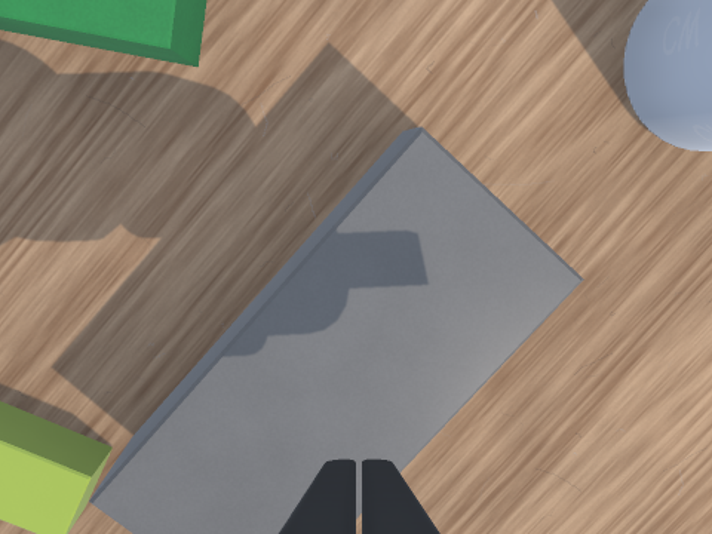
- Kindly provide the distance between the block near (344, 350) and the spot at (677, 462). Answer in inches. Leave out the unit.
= 5.3
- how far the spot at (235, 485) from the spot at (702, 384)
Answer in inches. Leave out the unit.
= 6.1
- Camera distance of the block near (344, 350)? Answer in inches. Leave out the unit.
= 6.3
